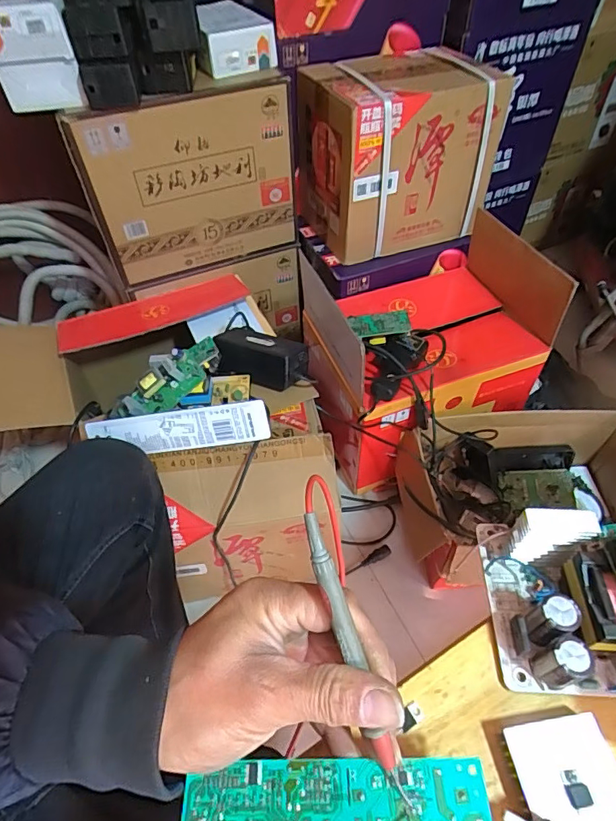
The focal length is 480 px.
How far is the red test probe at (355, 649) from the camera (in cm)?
23.0
